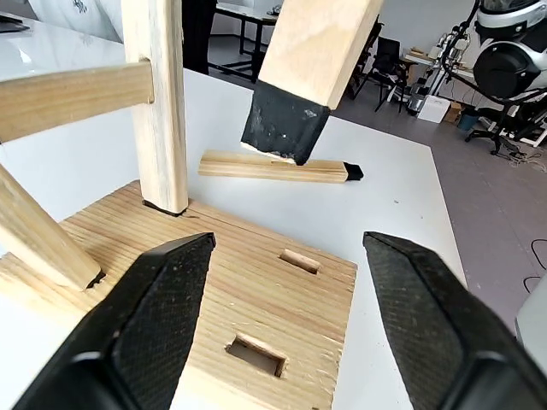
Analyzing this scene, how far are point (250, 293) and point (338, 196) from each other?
218 mm

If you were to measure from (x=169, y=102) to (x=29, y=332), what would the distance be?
18.1 cm

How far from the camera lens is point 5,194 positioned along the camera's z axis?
114mm

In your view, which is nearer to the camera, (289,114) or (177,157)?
(289,114)

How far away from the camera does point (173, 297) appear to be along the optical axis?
6.9 cm

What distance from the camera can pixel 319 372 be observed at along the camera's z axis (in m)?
0.162

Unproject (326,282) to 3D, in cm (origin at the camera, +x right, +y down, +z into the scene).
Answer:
(3.7, 5.1, 21.8)

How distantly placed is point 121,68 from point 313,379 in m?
0.224

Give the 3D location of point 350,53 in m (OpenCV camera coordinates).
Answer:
(0.029, -0.072, 0.110)

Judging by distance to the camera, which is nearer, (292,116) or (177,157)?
(292,116)

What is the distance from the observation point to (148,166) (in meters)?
0.216

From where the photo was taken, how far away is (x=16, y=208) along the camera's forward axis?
120 millimetres

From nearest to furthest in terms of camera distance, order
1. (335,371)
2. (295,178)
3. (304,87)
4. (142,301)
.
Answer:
(142,301)
(304,87)
(335,371)
(295,178)

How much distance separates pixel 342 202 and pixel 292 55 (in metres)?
0.260

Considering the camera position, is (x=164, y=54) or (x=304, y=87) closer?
(x=304, y=87)

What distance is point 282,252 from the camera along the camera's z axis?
0.769ft

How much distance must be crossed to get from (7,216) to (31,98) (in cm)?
5.7

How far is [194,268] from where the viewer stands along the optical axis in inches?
3.26

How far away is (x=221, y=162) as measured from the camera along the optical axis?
1.097 ft

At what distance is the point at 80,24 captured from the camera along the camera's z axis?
2.675 feet

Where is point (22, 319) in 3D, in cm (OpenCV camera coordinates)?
(-17.3, 6.5, 17.1)

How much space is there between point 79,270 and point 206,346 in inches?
3.59

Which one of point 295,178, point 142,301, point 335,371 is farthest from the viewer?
point 295,178
